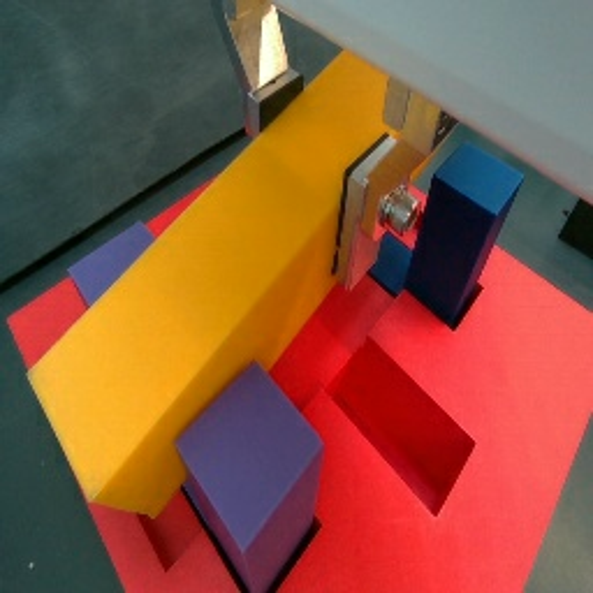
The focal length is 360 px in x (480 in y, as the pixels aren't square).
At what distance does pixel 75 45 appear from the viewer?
29.1cm

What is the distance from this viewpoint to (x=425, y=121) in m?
0.094

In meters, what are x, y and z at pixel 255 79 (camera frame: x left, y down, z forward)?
(0.012, -0.057, 0.125)

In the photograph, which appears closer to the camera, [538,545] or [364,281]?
[538,545]

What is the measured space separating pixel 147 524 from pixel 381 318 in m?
0.130

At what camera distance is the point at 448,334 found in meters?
0.187

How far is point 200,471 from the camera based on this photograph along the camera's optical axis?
9.4cm

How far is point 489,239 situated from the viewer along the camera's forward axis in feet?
0.536

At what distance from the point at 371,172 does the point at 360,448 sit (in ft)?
0.304

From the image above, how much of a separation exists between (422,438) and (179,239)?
0.474 feet

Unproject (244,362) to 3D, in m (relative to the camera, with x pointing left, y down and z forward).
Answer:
(0.014, 0.014, 0.111)

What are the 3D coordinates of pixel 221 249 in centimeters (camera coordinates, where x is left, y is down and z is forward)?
(2.0, -1.1, 10.5)

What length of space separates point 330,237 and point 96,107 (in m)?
0.270

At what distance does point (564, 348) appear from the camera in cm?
18.3

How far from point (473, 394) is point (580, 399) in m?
0.050

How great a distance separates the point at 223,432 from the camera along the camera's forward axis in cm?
10.0

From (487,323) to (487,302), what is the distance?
0.037 ft

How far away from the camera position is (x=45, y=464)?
20.4cm

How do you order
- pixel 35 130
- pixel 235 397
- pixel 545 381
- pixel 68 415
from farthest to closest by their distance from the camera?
pixel 35 130, pixel 545 381, pixel 235 397, pixel 68 415

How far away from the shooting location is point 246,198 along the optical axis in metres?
0.113

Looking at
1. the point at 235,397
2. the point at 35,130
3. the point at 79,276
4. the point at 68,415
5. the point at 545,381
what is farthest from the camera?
the point at 35,130

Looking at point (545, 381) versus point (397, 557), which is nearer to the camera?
point (397, 557)
